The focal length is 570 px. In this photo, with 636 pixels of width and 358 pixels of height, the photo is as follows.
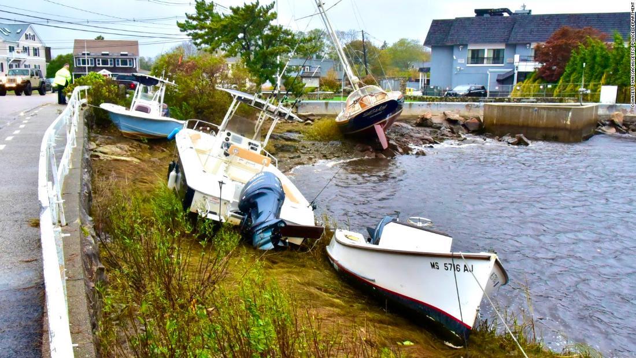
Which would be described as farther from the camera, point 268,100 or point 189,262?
point 268,100

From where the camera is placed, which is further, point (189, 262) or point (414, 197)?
point (414, 197)

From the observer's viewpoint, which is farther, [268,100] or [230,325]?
[268,100]

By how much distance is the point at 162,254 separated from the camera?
19.8 feet

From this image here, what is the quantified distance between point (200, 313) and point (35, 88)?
38.7 m

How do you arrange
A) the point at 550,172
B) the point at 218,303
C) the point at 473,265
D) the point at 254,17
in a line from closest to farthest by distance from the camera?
the point at 218,303
the point at 473,265
the point at 550,172
the point at 254,17

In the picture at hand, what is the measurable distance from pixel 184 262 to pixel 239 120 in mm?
7183

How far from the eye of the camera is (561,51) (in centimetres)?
4906

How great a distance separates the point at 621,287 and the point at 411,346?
17.5 feet

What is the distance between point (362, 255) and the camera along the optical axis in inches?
348

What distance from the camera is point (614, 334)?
8570mm

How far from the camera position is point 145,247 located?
6.47 meters

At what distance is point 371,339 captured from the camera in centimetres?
651

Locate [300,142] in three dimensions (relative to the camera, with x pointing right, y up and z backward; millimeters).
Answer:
(-827, 1708, -26812)

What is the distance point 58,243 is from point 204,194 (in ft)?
18.6

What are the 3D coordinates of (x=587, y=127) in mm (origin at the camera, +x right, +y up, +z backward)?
(15341, 2933, -32594)

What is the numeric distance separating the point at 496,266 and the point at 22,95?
36.3 metres

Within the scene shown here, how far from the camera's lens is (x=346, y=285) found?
918 centimetres

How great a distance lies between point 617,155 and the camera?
26312 millimetres

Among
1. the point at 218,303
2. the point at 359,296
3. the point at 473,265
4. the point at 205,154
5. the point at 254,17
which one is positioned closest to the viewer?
the point at 218,303

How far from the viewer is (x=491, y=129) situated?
34562 millimetres

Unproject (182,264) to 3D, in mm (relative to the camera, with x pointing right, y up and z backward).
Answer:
(-1672, -1060, -7082)

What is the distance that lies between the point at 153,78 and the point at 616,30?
46.3 meters
